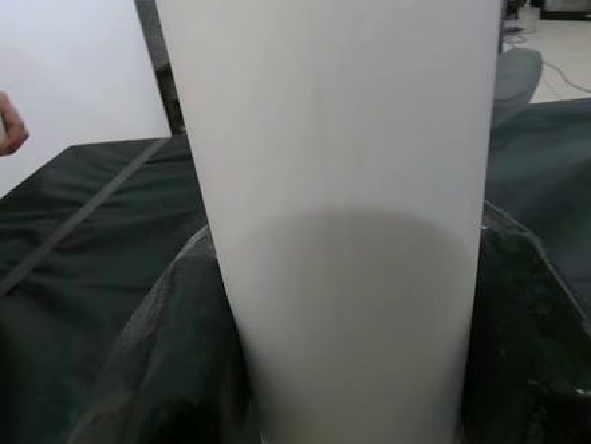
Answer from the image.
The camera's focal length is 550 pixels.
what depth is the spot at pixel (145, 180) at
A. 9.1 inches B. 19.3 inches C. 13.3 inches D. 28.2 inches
D.
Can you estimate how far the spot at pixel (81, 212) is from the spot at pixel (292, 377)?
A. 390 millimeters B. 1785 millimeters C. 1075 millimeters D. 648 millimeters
D.
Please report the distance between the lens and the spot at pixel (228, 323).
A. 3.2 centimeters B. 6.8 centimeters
B.
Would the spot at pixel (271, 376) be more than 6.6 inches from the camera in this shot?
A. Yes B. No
B.
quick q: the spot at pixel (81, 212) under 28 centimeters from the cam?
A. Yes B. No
B.
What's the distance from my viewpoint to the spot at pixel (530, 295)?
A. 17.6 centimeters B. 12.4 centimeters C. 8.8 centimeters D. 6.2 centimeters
D.
